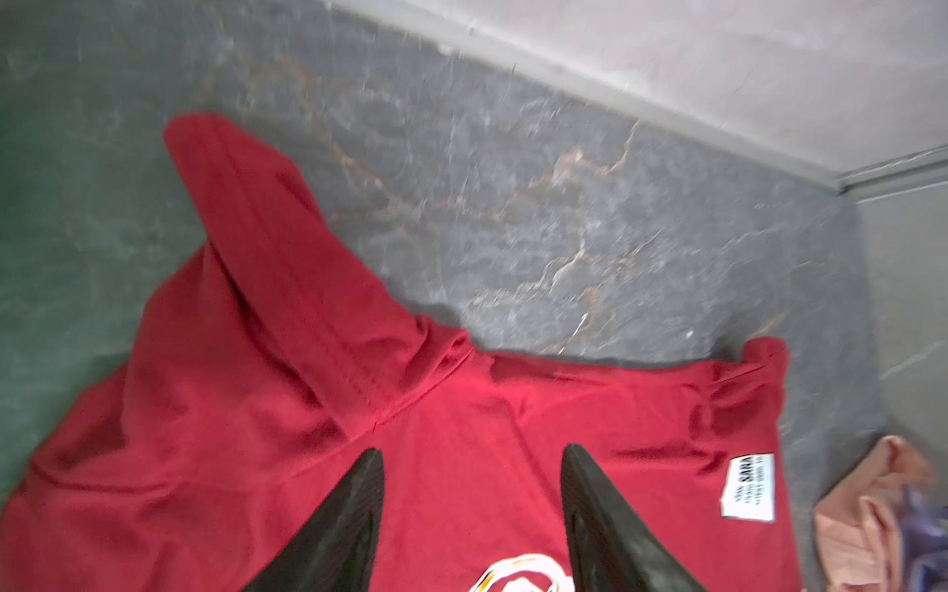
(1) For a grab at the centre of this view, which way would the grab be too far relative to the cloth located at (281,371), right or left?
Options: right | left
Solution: right
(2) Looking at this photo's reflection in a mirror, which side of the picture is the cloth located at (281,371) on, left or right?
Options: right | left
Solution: right
